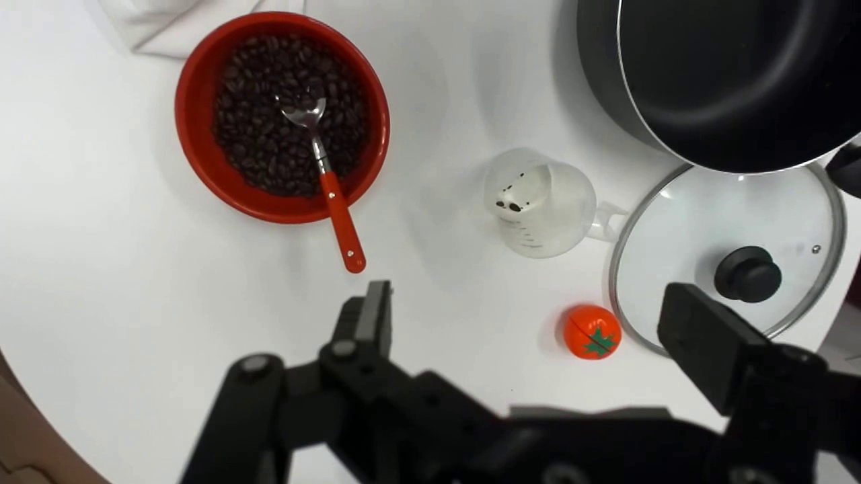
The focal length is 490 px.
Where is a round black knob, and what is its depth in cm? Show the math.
Location: (748, 276)
Endpoints: (730, 253), (762, 301)
Span in pixels = sqrt((762 - 730)^2 + (301 - 253)^2) = 58 px
Real span: about 5.6 cm
Distance = focal length * real span / span in pixels = 490 * 5.6 / 58 = 47.3 cm
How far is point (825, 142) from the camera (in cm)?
40.0
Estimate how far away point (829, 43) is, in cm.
43.6
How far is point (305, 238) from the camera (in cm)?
48.9
